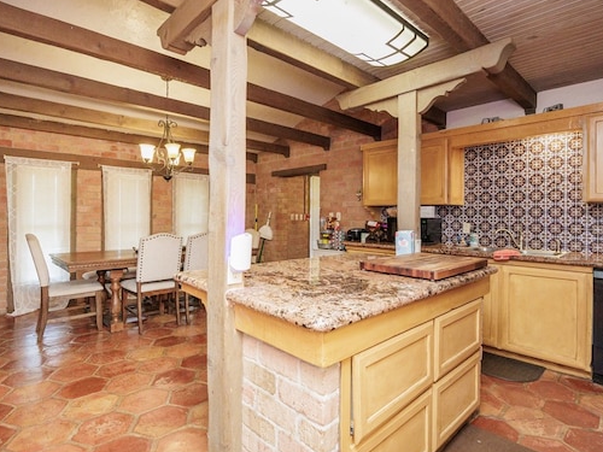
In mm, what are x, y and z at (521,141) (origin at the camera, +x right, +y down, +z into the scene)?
(2267, -871, 3382)

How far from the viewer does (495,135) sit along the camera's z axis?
10.6 feet

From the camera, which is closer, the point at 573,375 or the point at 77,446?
the point at 77,446

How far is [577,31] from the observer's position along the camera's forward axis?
7.86 ft

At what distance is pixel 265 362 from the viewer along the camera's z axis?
1.38 m

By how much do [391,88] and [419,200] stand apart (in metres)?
1.01

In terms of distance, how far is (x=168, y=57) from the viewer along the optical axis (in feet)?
9.24

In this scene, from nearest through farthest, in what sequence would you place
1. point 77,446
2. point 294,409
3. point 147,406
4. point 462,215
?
1. point 294,409
2. point 77,446
3. point 147,406
4. point 462,215

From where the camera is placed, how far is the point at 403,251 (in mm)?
2427

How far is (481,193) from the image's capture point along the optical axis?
3.69 metres

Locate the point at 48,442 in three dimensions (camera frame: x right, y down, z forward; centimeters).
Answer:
(-139, 119, 194)

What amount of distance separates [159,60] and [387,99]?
77.3 inches

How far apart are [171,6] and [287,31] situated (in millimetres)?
887

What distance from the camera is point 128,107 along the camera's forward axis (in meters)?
4.21

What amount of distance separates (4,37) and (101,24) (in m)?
0.87

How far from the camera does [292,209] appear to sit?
6156 millimetres

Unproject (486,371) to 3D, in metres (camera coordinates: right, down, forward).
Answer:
(1.51, 1.19, 2.73)

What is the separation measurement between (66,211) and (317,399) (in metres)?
4.96

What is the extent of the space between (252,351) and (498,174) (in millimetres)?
3326

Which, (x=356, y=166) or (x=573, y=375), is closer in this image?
(x=573, y=375)

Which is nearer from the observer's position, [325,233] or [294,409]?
[294,409]

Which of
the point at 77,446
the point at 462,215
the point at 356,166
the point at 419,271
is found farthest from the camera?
the point at 356,166

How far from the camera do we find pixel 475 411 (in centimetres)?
207
